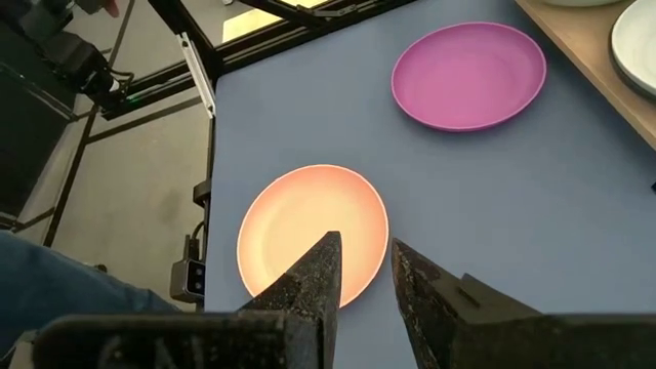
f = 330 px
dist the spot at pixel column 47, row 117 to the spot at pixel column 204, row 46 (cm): 245
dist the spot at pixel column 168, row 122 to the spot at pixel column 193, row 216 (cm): 77
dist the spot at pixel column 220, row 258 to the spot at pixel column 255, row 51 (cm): 40
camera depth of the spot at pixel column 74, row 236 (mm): 1852
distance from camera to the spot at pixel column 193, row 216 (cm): 163
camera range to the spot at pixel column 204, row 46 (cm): 61
